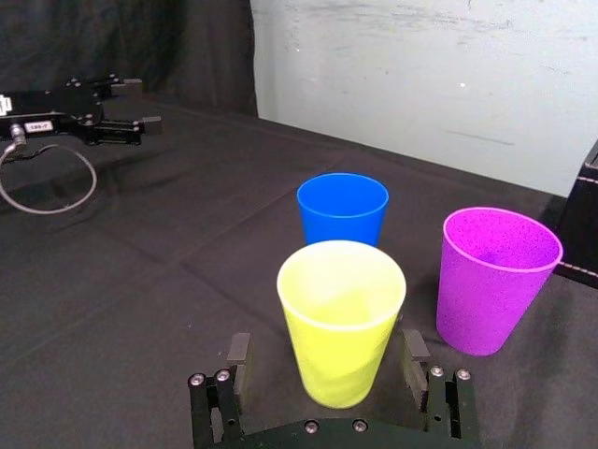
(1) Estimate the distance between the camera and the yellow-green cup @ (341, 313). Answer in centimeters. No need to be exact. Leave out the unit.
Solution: 23
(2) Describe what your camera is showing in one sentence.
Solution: Blue, yellow and purple cups stand on a dark cloth surface, with the yellow one between the open gripper fingers at the bottom, another black robotic gripper with a looped cable at the left, and a pale panel behind.
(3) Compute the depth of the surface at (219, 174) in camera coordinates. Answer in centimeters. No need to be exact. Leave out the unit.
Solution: 48
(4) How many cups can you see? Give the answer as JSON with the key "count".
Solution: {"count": 3}
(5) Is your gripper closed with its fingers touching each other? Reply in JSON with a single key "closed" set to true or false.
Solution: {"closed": false}
